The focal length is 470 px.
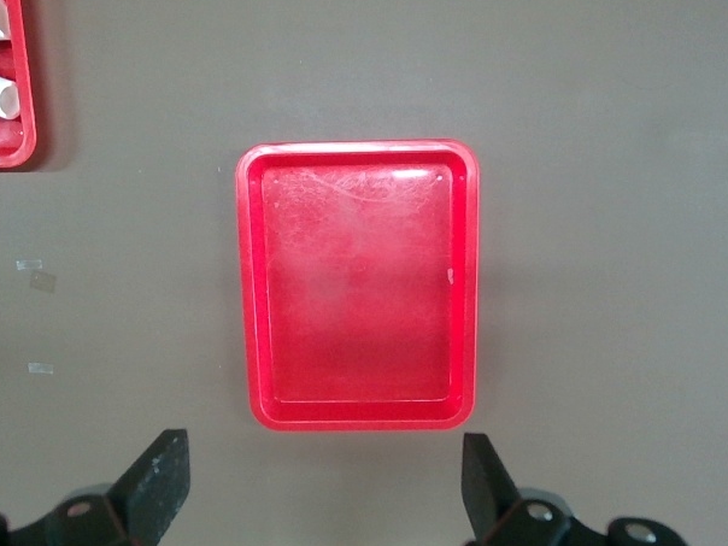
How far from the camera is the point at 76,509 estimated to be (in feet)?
0.34

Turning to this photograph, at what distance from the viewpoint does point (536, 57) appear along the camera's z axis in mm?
509

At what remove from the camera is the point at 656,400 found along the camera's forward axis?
57.1 cm

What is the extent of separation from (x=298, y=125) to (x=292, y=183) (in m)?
0.07

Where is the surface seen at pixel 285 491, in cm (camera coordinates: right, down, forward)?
(-10.2, 28.3, 60.1)

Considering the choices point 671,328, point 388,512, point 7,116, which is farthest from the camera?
point 388,512

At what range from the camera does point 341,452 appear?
59.0cm

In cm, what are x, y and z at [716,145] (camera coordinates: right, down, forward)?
(39.5, -14.3, 52.0)

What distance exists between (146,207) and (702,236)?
0.65 meters

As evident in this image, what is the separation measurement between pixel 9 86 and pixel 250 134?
0.26m

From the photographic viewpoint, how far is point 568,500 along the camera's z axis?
0.59m

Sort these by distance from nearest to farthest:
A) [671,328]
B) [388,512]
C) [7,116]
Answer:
[7,116] → [671,328] → [388,512]

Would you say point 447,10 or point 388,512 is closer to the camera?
point 447,10

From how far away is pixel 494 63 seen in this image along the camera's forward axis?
0.51 meters

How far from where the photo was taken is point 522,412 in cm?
57.7

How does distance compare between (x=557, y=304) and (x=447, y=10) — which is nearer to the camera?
(x=447, y=10)

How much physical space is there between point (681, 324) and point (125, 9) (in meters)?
0.73

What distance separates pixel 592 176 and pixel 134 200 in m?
0.53

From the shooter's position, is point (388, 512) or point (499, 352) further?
point (388, 512)

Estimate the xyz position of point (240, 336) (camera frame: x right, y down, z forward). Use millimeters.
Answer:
(-151, 78, 568)

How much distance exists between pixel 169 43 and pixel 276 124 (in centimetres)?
14.7

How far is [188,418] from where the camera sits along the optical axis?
0.59 m

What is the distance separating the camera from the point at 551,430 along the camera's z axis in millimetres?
580
